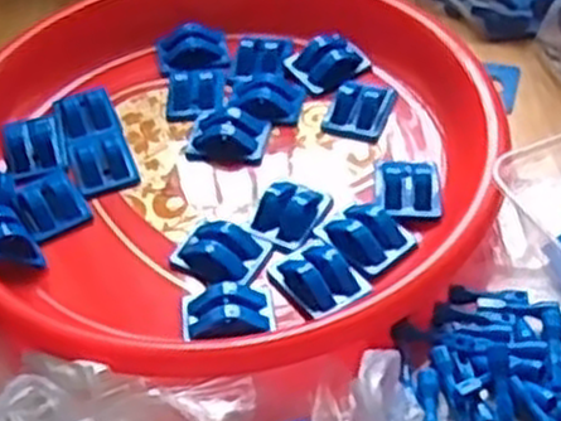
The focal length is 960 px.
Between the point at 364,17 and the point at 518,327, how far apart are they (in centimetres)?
22.9

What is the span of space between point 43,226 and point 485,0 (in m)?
0.308

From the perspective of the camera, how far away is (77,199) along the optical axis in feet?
1.711

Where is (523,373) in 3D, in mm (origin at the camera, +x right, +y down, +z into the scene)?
(106, 71, 421)

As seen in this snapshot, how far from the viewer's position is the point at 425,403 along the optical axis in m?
0.410

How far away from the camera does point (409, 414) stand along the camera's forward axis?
0.402 m

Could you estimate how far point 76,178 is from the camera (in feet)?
1.752

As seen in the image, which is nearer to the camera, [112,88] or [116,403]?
[116,403]

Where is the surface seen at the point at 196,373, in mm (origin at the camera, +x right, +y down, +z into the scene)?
(-36, 70, 408)

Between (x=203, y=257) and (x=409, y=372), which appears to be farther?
(x=203, y=257)

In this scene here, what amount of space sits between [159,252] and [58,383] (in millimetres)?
105

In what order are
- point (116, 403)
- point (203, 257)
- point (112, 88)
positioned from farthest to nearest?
point (112, 88) → point (203, 257) → point (116, 403)

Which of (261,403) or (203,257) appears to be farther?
(203,257)

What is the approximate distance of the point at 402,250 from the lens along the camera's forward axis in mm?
480

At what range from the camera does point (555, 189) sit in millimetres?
514

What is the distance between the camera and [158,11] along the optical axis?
1.999ft

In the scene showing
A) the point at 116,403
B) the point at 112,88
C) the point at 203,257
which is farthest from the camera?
the point at 112,88

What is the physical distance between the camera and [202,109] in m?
0.564

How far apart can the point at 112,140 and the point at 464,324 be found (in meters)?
0.224

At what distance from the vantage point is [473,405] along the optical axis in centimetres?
41.2

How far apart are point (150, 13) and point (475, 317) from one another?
294 mm

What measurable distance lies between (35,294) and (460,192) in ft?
0.727

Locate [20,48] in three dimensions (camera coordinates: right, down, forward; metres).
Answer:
(-0.156, -0.097, 0.572)
